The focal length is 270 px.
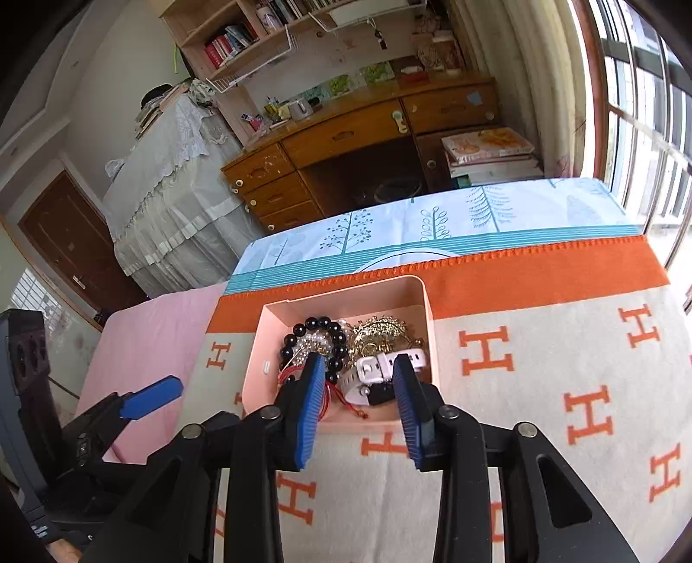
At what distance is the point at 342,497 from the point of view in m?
0.180

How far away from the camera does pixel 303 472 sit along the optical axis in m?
0.206

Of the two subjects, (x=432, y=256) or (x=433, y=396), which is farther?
(x=432, y=256)

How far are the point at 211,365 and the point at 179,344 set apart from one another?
430 millimetres

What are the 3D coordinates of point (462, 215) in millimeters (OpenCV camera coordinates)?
(139, -111, 323)

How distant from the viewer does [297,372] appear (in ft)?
0.804

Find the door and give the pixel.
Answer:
(74, 247)

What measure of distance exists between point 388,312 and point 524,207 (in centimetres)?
23.5

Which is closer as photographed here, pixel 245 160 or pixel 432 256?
pixel 432 256

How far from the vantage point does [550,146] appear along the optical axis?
414 mm

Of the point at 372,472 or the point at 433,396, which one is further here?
the point at 372,472

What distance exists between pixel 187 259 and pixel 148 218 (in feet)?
1.294

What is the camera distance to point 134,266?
5.114ft

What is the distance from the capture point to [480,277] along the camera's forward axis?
0.257 meters

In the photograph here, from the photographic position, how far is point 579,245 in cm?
22.0

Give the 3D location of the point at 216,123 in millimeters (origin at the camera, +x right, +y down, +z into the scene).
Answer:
(-740, -909, 1010)

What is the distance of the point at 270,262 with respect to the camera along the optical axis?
17.10 inches

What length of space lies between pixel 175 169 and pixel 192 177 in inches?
6.15
